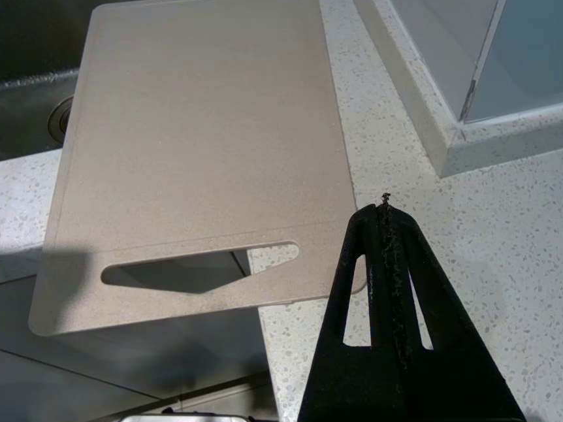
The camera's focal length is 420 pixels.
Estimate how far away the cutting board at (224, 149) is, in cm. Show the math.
Actual span ≈ 24.8 cm
Edge pixels: (59, 172), (341, 134)
Apparent span = √((341 − 59)² + (172 − 134)²) = 285 px
Distance from the camera = focal length × actual span ÷ apparent span = 420 × 24.8 ÷ 285 = 36.5 cm
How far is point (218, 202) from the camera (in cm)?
34.6
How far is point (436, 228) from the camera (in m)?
0.33
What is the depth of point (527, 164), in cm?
36.0
